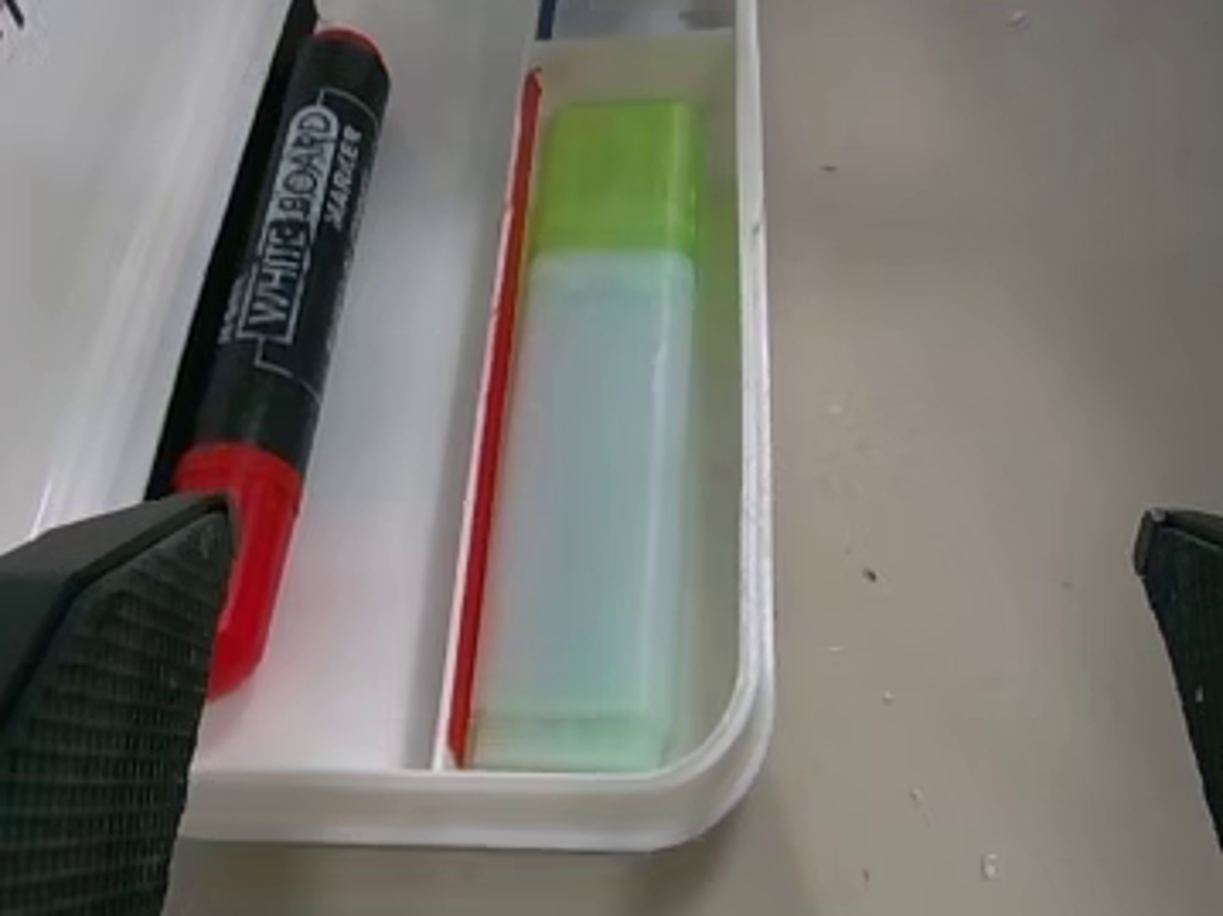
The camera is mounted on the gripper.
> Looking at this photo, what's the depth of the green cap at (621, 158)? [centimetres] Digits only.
21.1
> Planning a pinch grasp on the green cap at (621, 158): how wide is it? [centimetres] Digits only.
2.5
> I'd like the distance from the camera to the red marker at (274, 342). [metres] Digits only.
0.191
